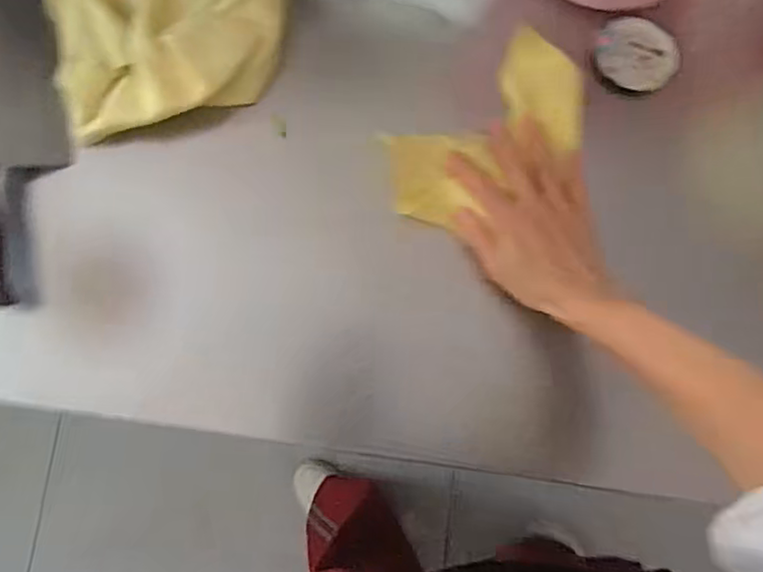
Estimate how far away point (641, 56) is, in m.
0.550
